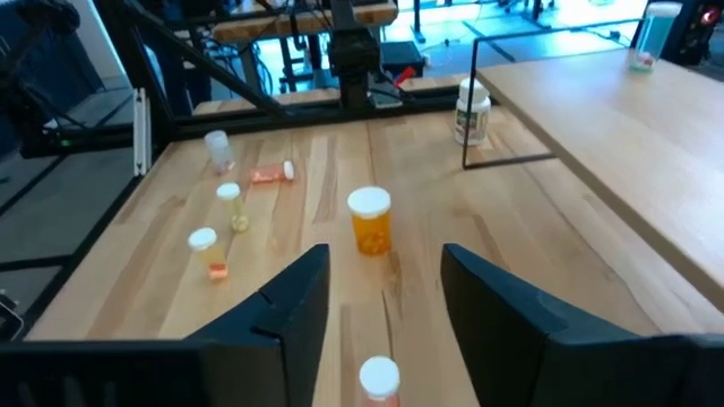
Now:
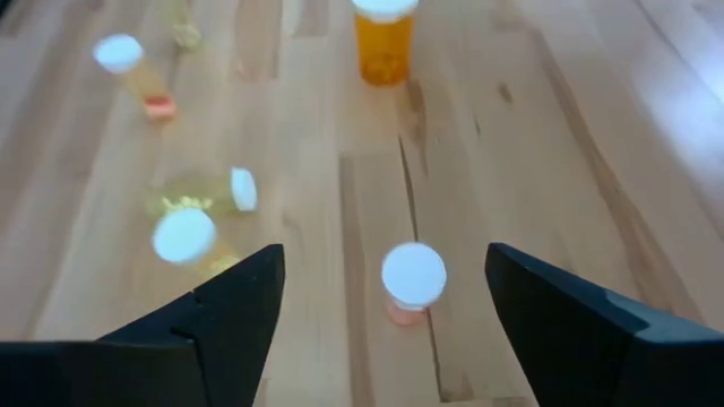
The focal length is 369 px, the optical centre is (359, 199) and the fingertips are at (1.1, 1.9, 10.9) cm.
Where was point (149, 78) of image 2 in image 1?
[217, 253]
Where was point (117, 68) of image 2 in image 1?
[199, 247]
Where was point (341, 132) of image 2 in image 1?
[342, 288]
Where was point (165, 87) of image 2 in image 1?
[223, 258]
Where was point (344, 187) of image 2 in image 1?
[343, 326]
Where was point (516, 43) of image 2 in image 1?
[464, 225]
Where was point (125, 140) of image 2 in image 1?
[191, 295]
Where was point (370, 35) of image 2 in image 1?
[361, 226]
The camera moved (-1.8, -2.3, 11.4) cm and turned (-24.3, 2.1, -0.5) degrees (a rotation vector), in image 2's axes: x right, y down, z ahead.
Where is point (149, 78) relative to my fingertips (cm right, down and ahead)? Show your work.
In image 1: (217, 253)
Lens distortion: small
Corrected for the turn = (217, 253) rotated by (24.3, -2.1, 0.5) degrees = (197, 92)
Shift in x = 197 − 149 = 48 px
Pixels from centre = 197 − 359 = -162 px
Depth = (focal length × move right − pixels from centre × move ahead) / shift = (369 × (-1.8) − (-162) × 11.4) / 48 = (-664.2 − (-1846.8)) / 48 = 1182.6 / 48 = 24.6 cm
Right of the camera ≈ -14.2 cm
Down from the camera ≈ -8.2 cm
Offset = (right, down, depth) − fingertips = (-14.2, -8.2, 24.6) − (1.1, 1.9, 10.9) = (-15.3, -10.1, 13.7) cm
Would closing now pinch that exact spot? no
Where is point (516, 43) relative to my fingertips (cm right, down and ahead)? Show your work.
In image 1: (464, 225)
Lens distortion: small
Corrected for the turn = (464, 225) rotated by (24.3, -2.1, 0.5) degrees = (456, 64)
Shift in x = 456 − 516 = -60 px
Pixels from centre = 456 − 359 = 97 px
Depth = (focal length × move right − pixels from centre × move ahead) / shift = (369 × (-1.8) − 97 × 11.4) / (-60) = (-664.2 − 1105.8) / (-60) = -1770 / (-60) = 29.5 cm
Right of the camera ≈ 12.7 cm
Down from the camera ≈ -12.7 cm
Offset = (right, down, depth) − fingertips = (12.7, -12.7, 29.5) − (1.1, 1.9, 10.9) = (11.6, -14.6, 18.6) cm
Would closing now pinch that exact spot? no
